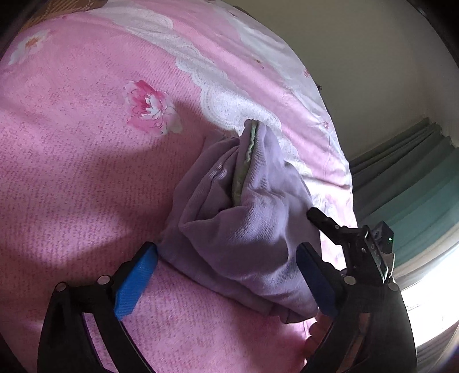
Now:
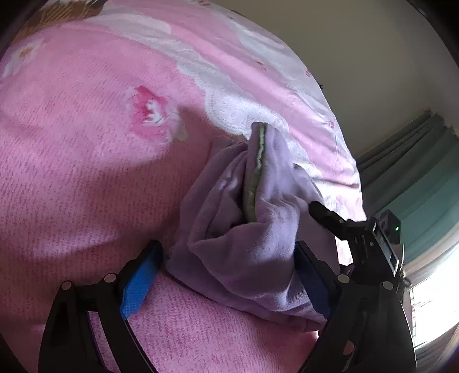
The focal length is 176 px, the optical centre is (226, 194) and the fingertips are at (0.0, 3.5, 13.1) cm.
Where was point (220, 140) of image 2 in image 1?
[213, 134]
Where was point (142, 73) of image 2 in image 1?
[142, 68]
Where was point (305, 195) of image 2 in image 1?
[293, 191]
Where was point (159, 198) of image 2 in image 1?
[153, 185]
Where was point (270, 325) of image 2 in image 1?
[252, 314]
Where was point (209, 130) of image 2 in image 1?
[203, 125]
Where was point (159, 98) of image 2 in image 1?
[157, 93]
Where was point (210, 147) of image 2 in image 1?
[203, 140]
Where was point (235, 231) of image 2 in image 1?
[222, 214]
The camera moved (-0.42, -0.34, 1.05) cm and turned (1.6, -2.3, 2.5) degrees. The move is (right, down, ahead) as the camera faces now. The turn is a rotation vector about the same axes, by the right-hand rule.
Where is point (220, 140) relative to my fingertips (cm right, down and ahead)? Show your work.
In image 1: (213, 134)
Lens distortion: small
With the camera's turn undone = (213, 134) rotated by (-1.6, 2.3, -2.5) degrees = (218, 140)
Disparity in x = 218 − 220 = -2 px, too small to triangulate
Depth ≈ 17.6 cm
Right of the camera ≈ -0.6 cm
Down from the camera ≈ -5.6 cm
From the fingertips = (right, down, depth) − fingertips = (-0.6, -5.6, 17.6) − (0.0, 3.5, 13.1) = (-0.6, -9.1, 4.5) cm
Between the fingers? no
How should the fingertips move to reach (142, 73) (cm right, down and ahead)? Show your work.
In image 1: (142, 68)
Lens distortion: too large to triangulate
Depth ≈ 13.1 cm
Right of the camera ≈ -8.4 cm
Down from the camera ≈ -12.1 cm
From the fingertips = (right, down, depth) − fingertips = (-8.4, -12.1, 13.1) − (0.0, 3.5, 13.1) = (-8.4, -15.6, 0.0) cm
Between the fingers? no
